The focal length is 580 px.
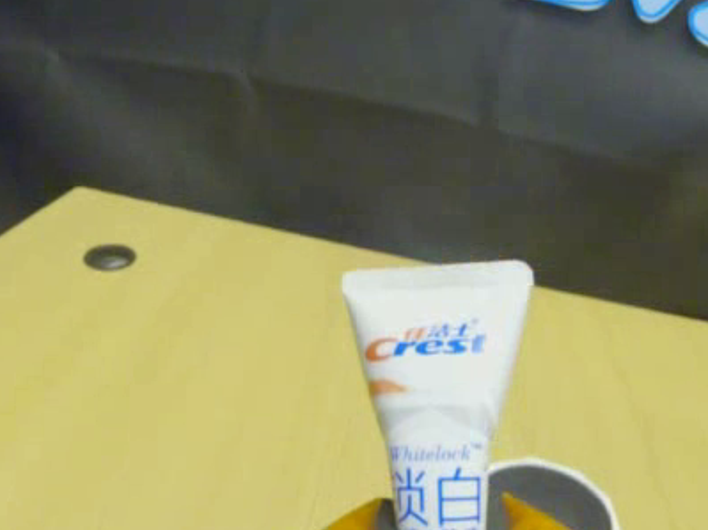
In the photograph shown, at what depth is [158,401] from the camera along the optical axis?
40.9cm

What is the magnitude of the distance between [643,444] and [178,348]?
41.9 centimetres

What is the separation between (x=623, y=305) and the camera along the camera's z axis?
678 mm

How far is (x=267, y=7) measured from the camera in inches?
23.73

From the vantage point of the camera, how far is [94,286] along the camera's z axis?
1.779 feet

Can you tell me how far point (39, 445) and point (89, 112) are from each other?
22.09 inches

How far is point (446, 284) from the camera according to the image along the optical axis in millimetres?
109

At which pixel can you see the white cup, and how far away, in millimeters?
(570, 497), 277 millimeters

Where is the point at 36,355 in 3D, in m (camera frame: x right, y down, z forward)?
(-0.276, 0.084, 0.429)

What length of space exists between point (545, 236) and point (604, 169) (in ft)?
0.39

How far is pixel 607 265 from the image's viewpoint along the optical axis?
25.36 inches

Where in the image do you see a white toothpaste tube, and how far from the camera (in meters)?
[439, 417], 0.106 meters

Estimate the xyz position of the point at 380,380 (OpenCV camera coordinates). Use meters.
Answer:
(0.005, 0.025, 0.108)

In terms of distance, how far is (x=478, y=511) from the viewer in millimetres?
106

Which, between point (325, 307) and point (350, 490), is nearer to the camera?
point (350, 490)

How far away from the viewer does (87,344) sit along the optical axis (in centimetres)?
45.6

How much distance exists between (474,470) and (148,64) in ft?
2.37

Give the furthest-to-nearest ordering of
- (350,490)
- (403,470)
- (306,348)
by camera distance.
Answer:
(306,348) > (350,490) > (403,470)

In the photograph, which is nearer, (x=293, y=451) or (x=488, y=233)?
(x=293, y=451)
